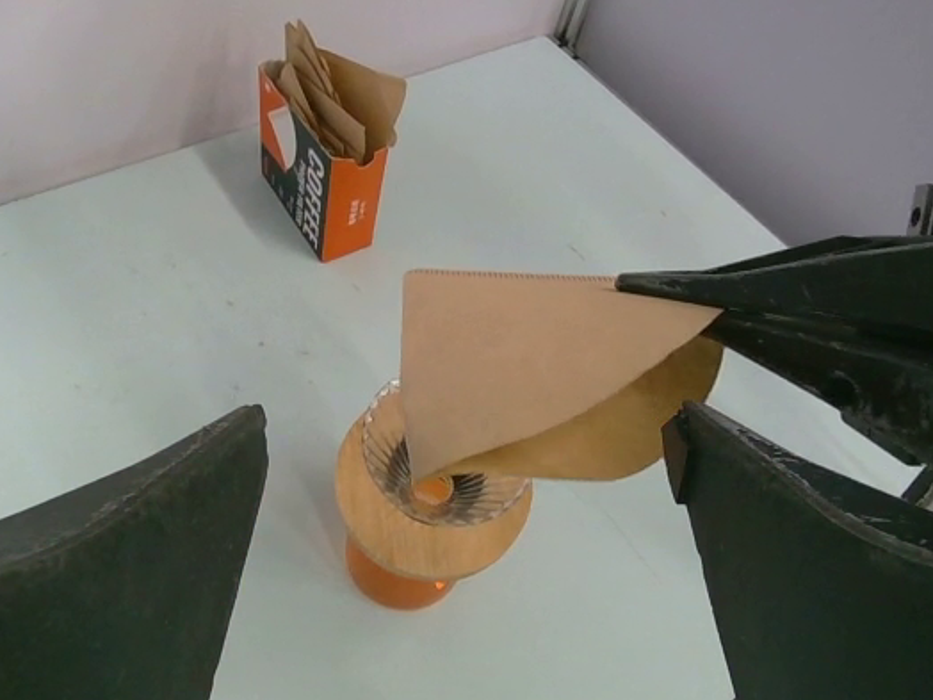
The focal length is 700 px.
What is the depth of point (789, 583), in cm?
9.9
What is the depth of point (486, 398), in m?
0.184
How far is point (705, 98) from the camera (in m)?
0.899
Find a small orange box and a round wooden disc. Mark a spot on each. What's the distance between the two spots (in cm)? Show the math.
Small orange box: at (328, 193), depth: about 59.5 cm
Round wooden disc: at (435, 553), depth: about 39.2 cm
Offset in the image plane: about 26.7 cm
Depth offset = 59.5 - 39.2 = 20.3 cm
Straight-line distance = sqrt(offset in the image plane^2 + depth offset^2) = sqrt(26.7^2 + 20.3^2) = 33.5 cm
